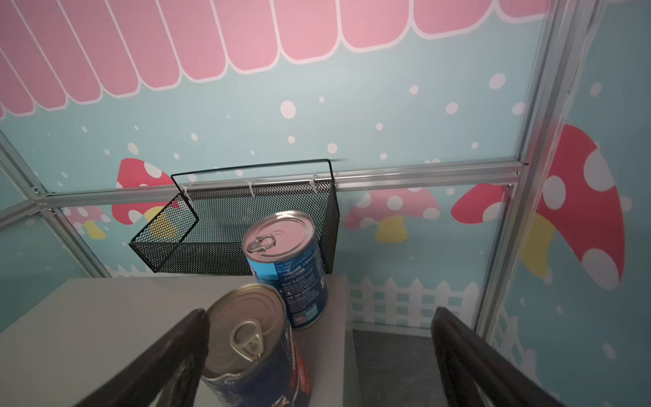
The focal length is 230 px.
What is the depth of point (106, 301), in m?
0.373
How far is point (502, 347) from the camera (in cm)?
49.8
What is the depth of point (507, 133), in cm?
37.2
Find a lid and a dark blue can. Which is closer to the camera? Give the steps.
Lid: pixel (247, 314), depth ≈ 18.7 cm
Dark blue can: pixel (279, 242), depth ≈ 25.4 cm
Compare the depths: 18.7 < 25.4
Closer: lid
